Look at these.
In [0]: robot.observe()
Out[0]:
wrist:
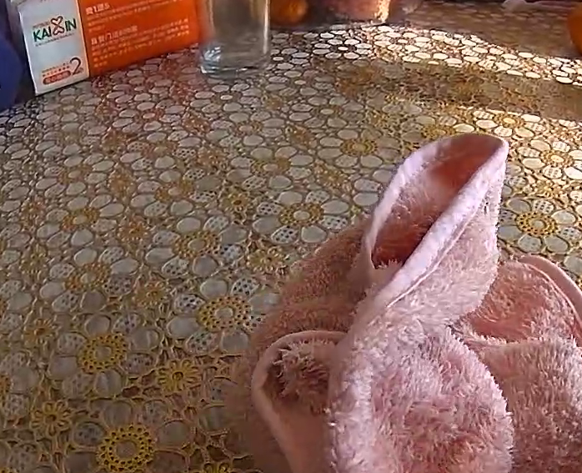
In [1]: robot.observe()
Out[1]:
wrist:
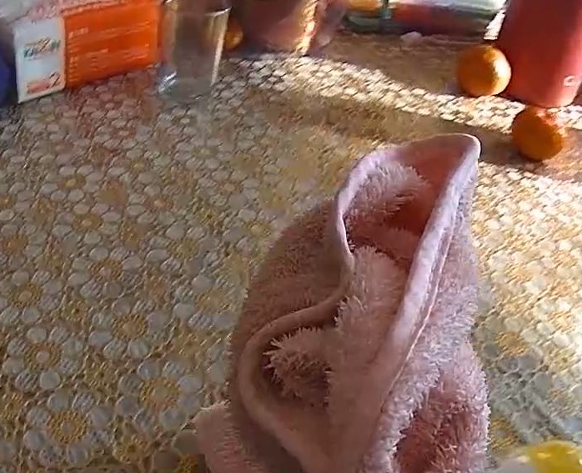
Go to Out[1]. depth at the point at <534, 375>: 13 in
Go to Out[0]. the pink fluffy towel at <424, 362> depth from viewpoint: 5 in
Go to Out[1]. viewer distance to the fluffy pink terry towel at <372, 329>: 5 in
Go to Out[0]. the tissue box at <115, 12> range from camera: 16 in
